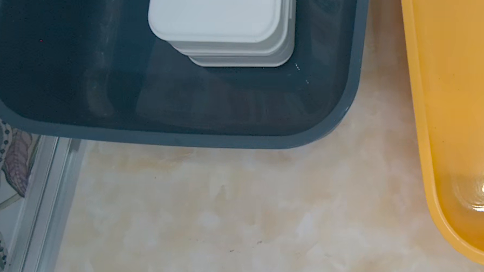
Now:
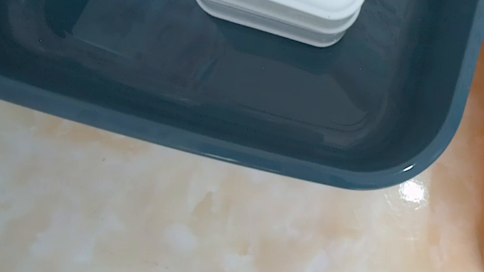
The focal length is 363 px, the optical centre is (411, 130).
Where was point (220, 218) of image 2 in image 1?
[233, 202]
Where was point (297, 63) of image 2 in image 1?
[265, 83]
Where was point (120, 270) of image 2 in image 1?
[175, 247]
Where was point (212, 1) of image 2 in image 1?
[195, 55]
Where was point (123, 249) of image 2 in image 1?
[175, 233]
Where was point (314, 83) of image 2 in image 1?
[280, 93]
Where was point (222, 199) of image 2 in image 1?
[232, 189]
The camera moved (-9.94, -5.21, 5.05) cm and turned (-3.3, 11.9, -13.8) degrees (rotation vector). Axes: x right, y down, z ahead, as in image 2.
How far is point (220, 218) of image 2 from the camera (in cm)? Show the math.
Same point in image 1: (233, 202)
Lens distortion: small, but non-square pixels can throw off triangulation
Estimated depth ≈ 20.9 cm
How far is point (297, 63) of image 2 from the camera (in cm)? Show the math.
Same point in image 1: (265, 83)
Lens distortion: small
Corrected for the turn = (265, 83) rotated by (3.3, -11.9, 13.8) degrees = (187, 7)
Disparity in x = 187 - 297 = -110 px
Pixels from centre = 187 - 411 = -224 px
Depth = (focal length · move right - pixels from centre · move ahead) / disparity = (363 · (-9.94) - (-224) · 5.05) / (-110) = (-3608.22 - (-1131.2)) / (-110) = -2477.02 / (-110) = 22.5 cm
